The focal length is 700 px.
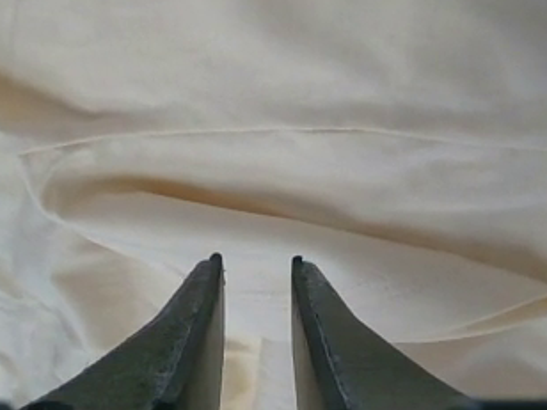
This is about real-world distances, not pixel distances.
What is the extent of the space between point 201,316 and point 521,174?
0.120 metres

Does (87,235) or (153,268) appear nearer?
(87,235)

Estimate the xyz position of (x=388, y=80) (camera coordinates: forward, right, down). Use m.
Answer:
(0.192, 0.032, -0.035)

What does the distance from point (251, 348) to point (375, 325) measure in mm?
88

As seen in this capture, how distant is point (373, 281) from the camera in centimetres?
21.4

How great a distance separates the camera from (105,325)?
0.290 m

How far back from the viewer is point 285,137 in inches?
8.27

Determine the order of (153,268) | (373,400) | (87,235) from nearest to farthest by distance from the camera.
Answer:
1. (373,400)
2. (87,235)
3. (153,268)

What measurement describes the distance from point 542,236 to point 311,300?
11.3 cm

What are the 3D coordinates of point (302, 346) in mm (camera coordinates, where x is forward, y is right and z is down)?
(108, 4, 22)

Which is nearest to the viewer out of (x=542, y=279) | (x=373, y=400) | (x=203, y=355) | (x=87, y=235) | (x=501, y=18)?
(x=373, y=400)

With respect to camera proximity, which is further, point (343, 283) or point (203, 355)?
point (343, 283)

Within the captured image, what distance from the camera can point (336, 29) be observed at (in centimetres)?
18.9

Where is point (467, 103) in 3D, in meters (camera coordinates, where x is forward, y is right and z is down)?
(0.189, 0.053, -0.028)

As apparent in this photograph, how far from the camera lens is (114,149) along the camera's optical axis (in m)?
0.229

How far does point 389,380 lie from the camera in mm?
86

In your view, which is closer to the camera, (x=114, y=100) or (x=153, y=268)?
(x=114, y=100)

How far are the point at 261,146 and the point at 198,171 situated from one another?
2.5cm

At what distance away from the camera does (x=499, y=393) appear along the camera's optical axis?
234 mm

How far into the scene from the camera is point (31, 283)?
29.8cm

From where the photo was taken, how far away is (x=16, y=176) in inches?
10.84

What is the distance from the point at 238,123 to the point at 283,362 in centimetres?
9.5
